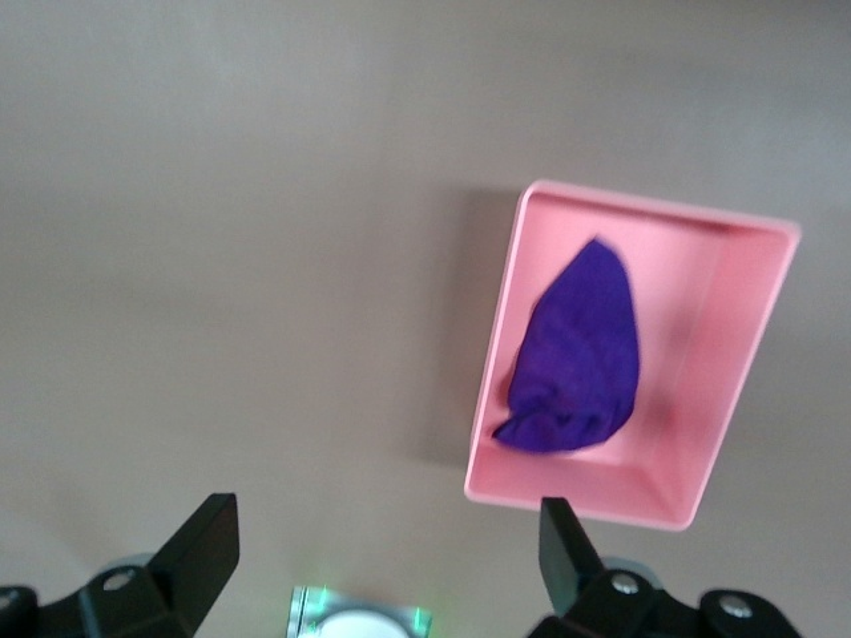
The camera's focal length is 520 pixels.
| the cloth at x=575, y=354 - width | 13.1 cm |
